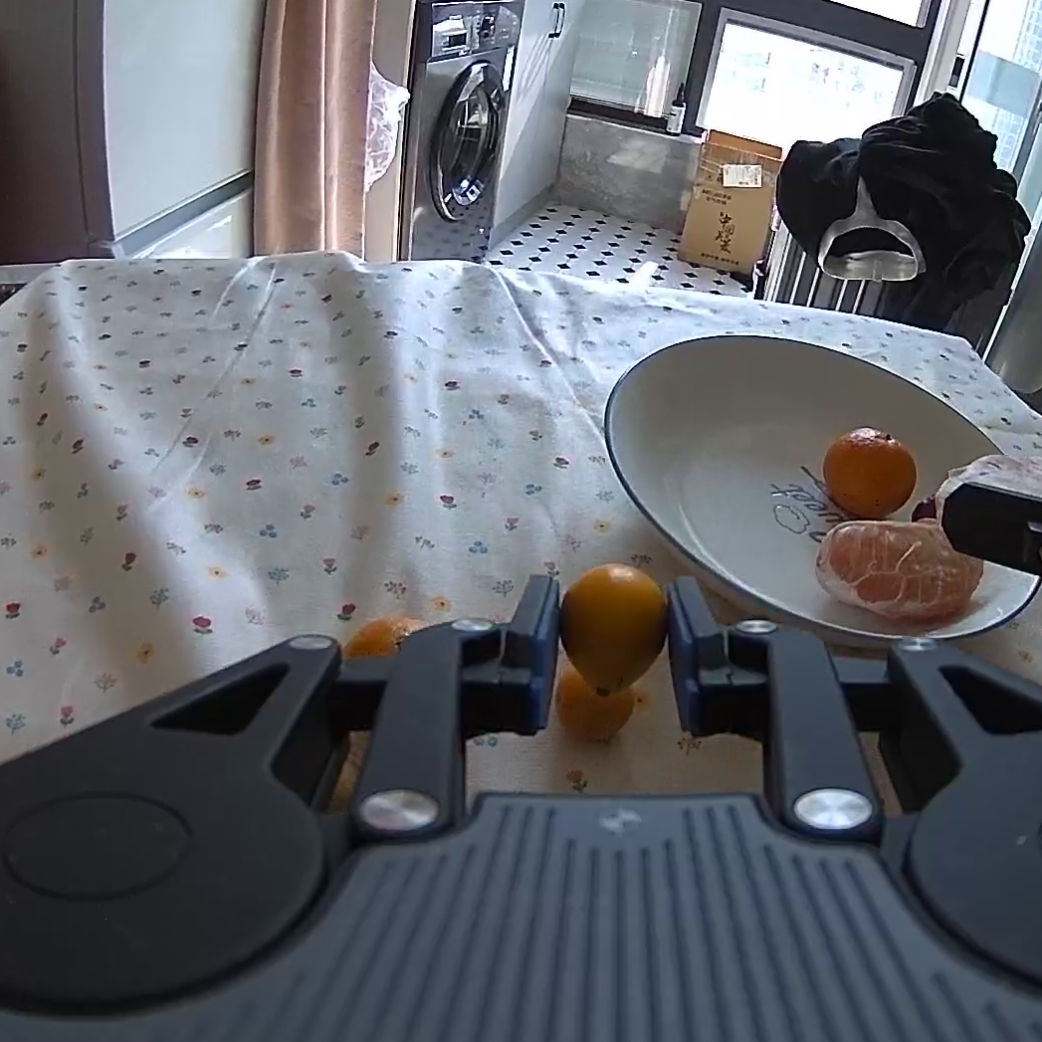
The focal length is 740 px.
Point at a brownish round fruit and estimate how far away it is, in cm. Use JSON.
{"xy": [871, 475], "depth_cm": 31.8}
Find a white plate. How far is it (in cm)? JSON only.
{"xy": [716, 430], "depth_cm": 35.7}
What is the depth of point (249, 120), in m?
0.980
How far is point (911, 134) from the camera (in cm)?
113.8
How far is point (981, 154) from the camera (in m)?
1.088
